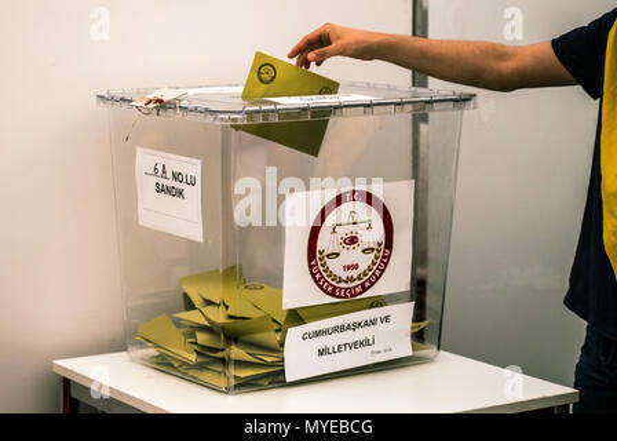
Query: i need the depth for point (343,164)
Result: 2.29 m
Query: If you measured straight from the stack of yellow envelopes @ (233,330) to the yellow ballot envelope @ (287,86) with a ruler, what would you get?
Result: 0.42 m
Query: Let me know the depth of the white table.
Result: 2.26 m
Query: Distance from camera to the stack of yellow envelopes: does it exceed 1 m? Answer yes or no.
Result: Yes
